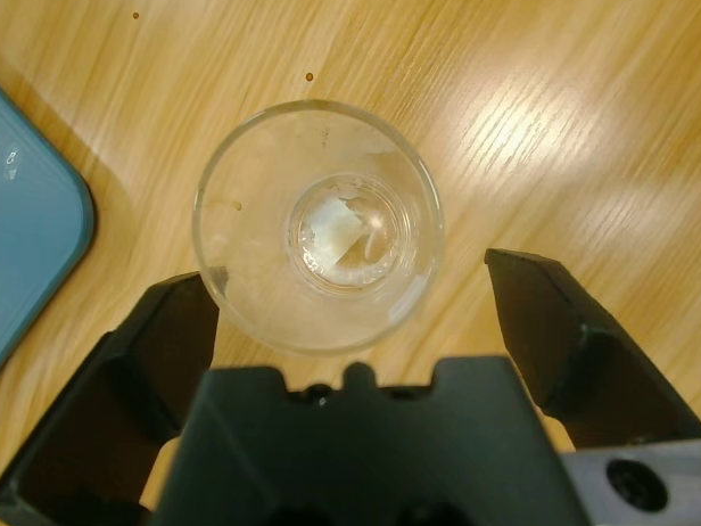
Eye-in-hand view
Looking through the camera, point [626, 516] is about 0.04 m away.
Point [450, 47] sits 0.17 m from the camera.
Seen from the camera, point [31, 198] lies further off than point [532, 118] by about 0.03 m.
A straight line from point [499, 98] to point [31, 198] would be 0.26 m long.
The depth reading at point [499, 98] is 0.16 m.
